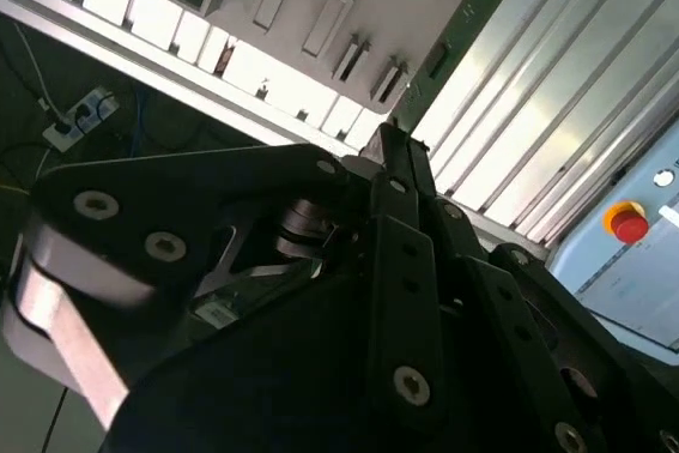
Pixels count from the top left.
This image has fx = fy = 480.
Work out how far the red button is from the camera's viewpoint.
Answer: approximately 16 inches
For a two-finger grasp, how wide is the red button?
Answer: approximately 1 inch
